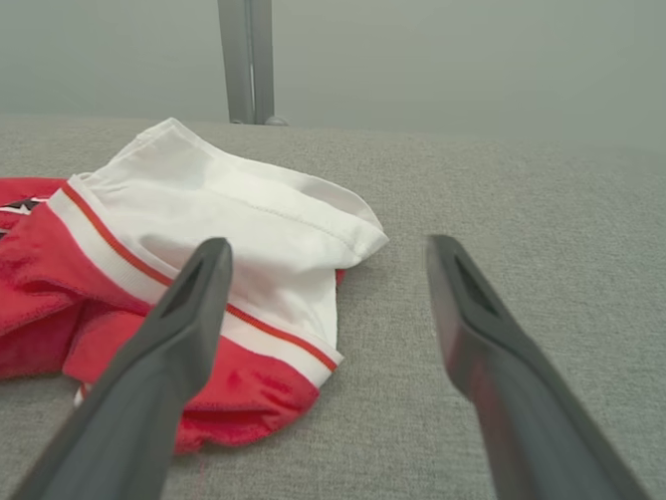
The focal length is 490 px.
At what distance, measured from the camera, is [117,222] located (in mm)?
189

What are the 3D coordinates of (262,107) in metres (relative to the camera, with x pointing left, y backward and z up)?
(0.111, -0.740, 0.222)

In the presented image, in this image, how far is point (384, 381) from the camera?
21.4cm

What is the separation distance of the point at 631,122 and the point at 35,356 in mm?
799

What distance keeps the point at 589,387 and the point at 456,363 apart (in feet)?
0.545

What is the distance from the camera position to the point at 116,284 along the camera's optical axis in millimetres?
182

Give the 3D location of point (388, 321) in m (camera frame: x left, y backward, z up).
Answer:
(-0.026, -0.240, -0.034)

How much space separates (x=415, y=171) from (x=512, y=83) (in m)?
0.420

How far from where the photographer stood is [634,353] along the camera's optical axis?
0.775 feet

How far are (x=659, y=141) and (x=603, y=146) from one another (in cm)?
39.4

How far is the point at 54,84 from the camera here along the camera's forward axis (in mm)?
717

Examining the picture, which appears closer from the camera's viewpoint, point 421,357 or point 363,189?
point 421,357

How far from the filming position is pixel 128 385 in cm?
6.9

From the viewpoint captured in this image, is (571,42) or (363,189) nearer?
(363,189)

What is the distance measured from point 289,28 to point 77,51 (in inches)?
12.66

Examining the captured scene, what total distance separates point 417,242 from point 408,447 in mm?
126

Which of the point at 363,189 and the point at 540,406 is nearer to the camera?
the point at 540,406

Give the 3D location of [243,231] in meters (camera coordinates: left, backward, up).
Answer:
(0.039, -0.209, 0.008)

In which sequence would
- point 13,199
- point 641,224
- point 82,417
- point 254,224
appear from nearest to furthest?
point 82,417
point 254,224
point 13,199
point 641,224

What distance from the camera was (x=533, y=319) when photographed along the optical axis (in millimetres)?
249

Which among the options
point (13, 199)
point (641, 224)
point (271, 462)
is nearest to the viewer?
point (271, 462)

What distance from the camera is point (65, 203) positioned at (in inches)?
7.49

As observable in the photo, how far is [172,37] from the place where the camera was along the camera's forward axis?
0.666 m
